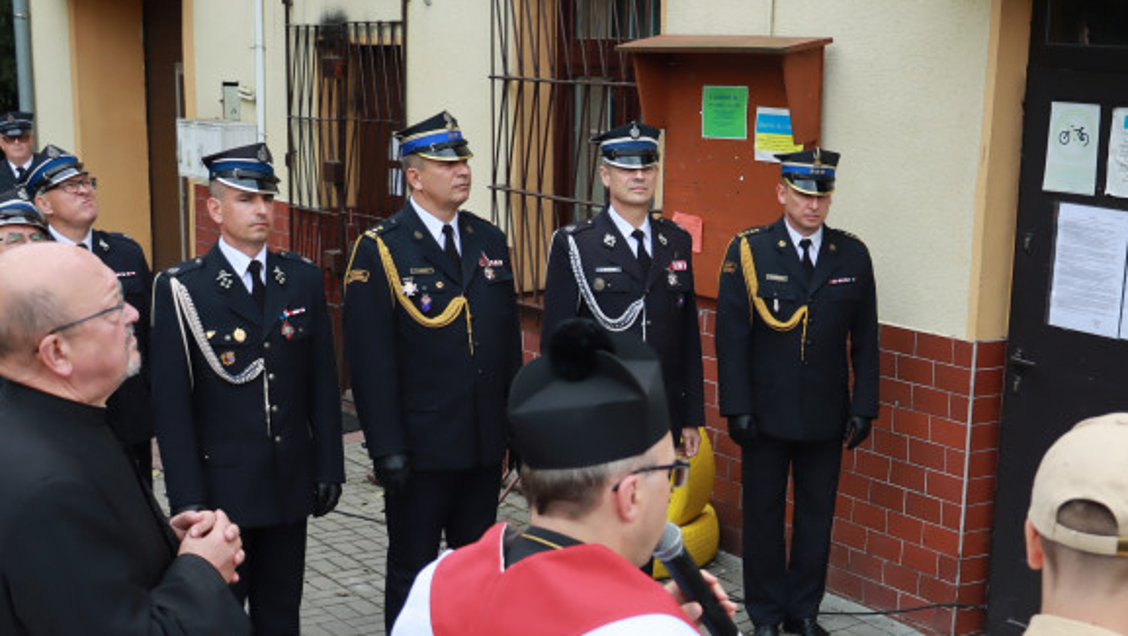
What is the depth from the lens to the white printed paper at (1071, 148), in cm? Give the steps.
Edge pixels: (1075, 102), (1069, 194)
Physical size across the line of sight: about 36.1 cm
Size in pixels = sqrt((1075 - 1069)^2 + (194 - 102)^2) = 92 px
Focal length: about 1650 px
Distance = focal length * physical size / size in pixels = 1650 * 36.1 / 92 = 647.4 cm
